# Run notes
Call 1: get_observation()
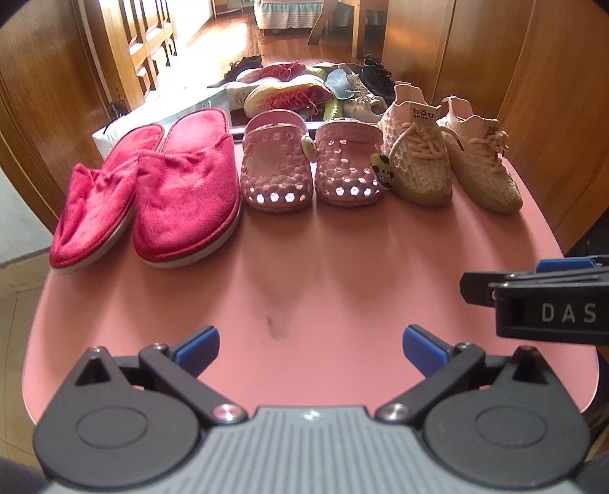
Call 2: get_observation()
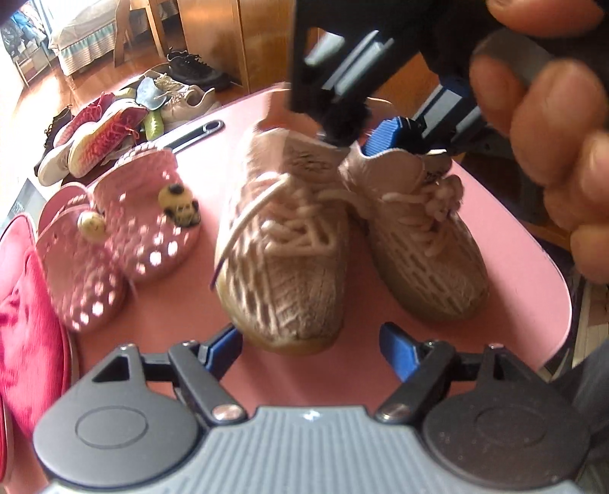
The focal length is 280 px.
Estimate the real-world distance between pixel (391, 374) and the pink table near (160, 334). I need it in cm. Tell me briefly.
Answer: Roughly 14.6 cm in a straight line.
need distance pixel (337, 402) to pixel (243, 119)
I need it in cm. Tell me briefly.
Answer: Around 26.8 cm, point to point.
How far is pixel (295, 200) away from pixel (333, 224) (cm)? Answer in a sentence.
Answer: My estimate is 2.2 cm.
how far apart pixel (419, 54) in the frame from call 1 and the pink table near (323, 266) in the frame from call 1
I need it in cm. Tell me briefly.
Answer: Somewhere around 85.6 cm.
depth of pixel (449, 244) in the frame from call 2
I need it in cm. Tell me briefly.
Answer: Roughly 15.0 cm from the viewpoint.
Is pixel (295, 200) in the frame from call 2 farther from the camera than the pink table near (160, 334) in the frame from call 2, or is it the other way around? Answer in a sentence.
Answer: The pink table near (160, 334) in the frame from call 2 is more distant.
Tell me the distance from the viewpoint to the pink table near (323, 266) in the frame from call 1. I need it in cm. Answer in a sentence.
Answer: It's 22.6 cm away.
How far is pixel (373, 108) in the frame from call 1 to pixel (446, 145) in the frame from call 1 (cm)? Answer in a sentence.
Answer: It's about 53.1 cm.
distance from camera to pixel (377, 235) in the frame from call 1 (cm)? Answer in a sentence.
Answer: Pixel (377, 235) in the frame from call 1 sits about 24.4 cm away.
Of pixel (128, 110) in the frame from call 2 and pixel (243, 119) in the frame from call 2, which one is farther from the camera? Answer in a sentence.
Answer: It's pixel (128, 110) in the frame from call 2.
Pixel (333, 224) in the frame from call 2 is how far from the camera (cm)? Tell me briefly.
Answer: 13.2 cm from the camera.
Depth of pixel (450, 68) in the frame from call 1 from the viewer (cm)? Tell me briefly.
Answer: 47.4 cm.
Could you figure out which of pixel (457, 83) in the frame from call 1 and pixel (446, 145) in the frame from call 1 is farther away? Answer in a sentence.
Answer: Pixel (457, 83) in the frame from call 1 is the farther one.
